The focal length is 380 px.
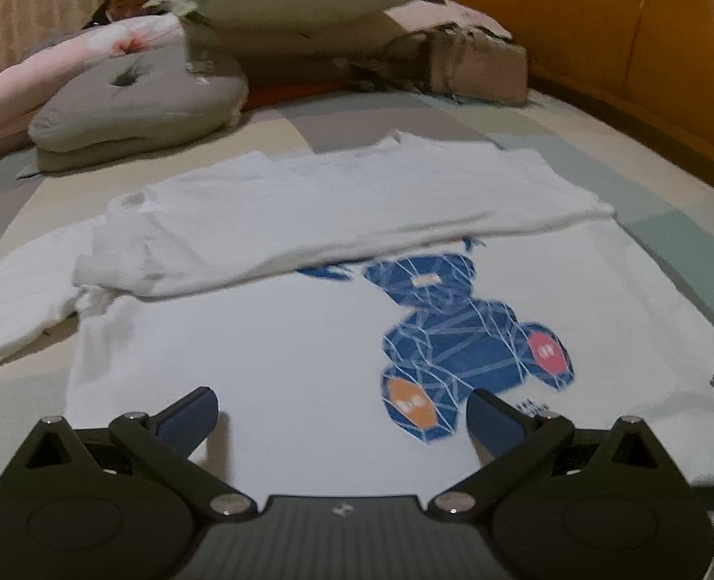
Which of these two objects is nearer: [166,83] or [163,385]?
[163,385]

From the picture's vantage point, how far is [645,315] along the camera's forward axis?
0.205 metres

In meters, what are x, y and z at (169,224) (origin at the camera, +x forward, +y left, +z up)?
(0.253, 0.137, 0.049)

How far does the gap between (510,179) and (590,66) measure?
28.90 inches

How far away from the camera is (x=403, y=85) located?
0.648 metres

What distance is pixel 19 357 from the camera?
6.31 inches

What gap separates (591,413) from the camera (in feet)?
0.505

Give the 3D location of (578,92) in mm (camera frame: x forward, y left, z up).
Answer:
(736, -551, 492)

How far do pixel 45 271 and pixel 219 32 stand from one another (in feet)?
1.717

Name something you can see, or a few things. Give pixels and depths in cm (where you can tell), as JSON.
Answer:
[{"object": "pale patchwork bedspread", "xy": [680, 222]}, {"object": "grey tufted cushion", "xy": [142, 104], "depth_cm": 36.4}, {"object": "beige handbag", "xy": [470, 68], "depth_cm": 61.3}, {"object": "white long-sleeved cotton shirt", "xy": [255, 345], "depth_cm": 18.3}]

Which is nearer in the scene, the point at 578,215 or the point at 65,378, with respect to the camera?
the point at 65,378

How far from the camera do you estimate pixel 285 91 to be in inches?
22.97

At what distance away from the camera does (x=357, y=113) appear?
1.644ft

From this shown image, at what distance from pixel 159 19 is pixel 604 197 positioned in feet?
2.511

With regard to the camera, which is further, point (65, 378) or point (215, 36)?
point (215, 36)

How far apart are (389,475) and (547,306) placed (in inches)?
5.51

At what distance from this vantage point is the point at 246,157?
0.345 m

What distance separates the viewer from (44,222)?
0.278m
